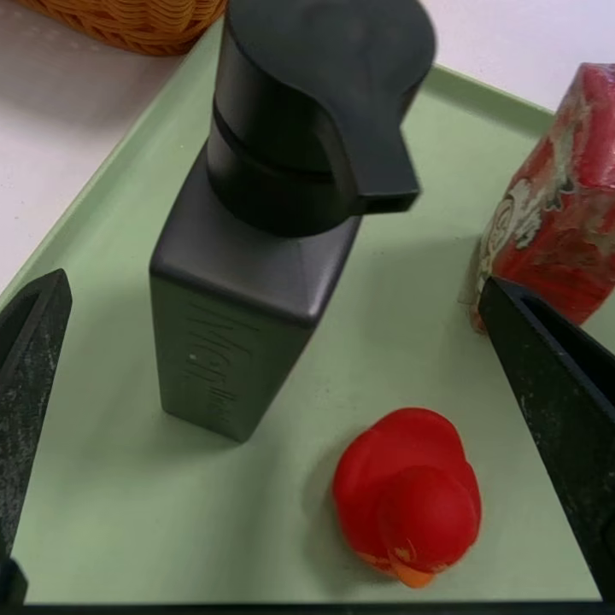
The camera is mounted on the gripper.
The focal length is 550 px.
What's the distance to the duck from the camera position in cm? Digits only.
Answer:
15
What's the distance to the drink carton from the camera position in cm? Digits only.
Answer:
14
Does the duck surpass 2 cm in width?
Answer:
Yes.
